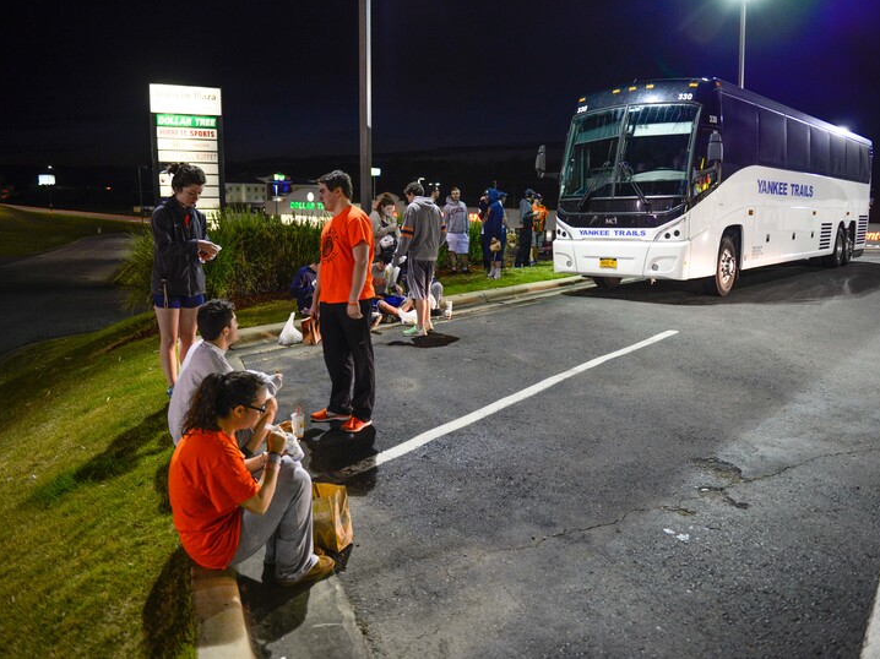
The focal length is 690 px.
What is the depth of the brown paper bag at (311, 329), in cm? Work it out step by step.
Endpoints: (308, 317), (312, 345)
Real span: about 25.1 cm
Apparent span = sqrt((312 - 308)^2 + (345 - 317)^2) = 28 px
Distance from the camera = focal length * real span / apparent span = 690 * 25.1 / 28 = 618.5 cm
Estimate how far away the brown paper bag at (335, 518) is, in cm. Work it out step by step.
Endpoints: (332, 483), (334, 554)
Real span: about 37.2 cm
Apparent span = sqrt((334 - 332)^2 + (554 - 483)^2) = 71 px
Distance from the camera = focal length * real span / apparent span = 690 * 37.2 / 71 = 361.5 cm
